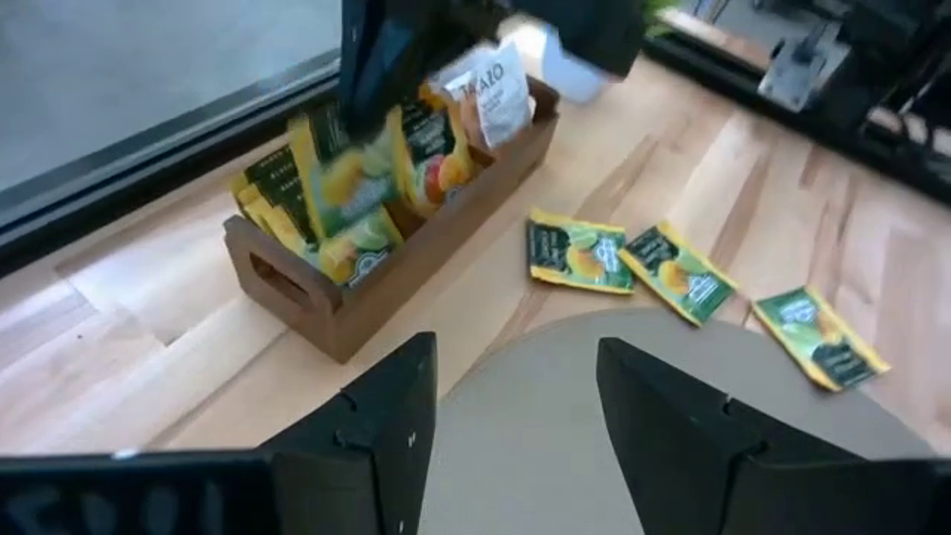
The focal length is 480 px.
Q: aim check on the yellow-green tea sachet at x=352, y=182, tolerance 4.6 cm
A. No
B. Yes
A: A. No
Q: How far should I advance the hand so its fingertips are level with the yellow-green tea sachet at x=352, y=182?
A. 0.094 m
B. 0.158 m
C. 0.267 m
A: B. 0.158 m
